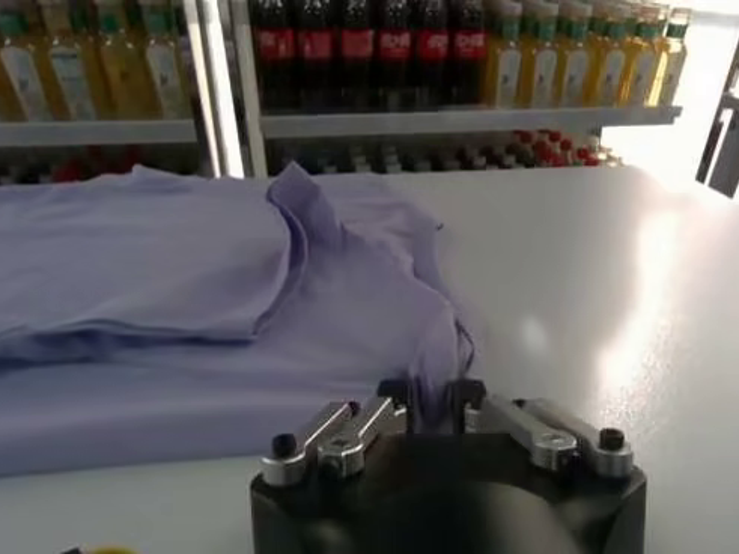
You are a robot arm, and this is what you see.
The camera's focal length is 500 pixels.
depth at the spot at pixel x=682, y=271: 13 inches
depth at the cloth at pixel x=160, y=288: 12 inches
depth at the spot at pixel x=498, y=103: 38 inches
